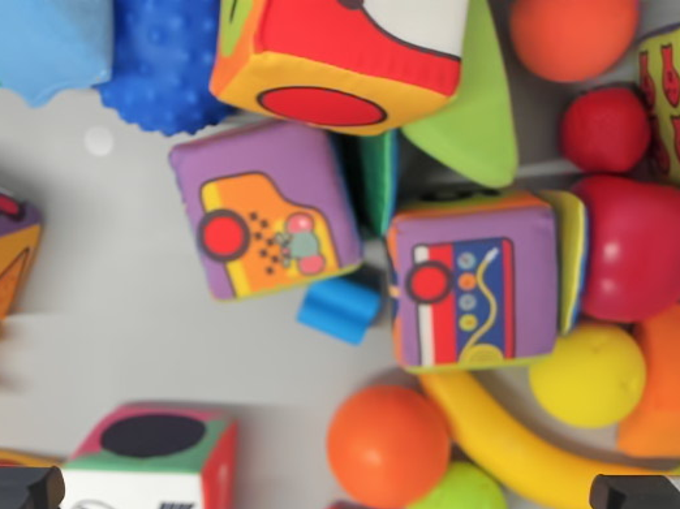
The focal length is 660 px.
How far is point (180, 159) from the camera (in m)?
0.303
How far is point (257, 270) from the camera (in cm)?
31.7
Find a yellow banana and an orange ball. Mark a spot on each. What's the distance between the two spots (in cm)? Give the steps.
Yellow banana: at (541, 471), depth: about 39.7 cm
Orange ball: at (387, 435), depth: about 36.3 cm
Offset in the image plane: about 9.8 cm
Depth offset = 39.7 - 36.3 = 3.4 cm
Straight-line distance = sqrt(offset in the image plane^2 + depth offset^2) = sqrt(9.8^2 + 3.4^2) = 10.4 cm
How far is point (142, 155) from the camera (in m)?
0.387
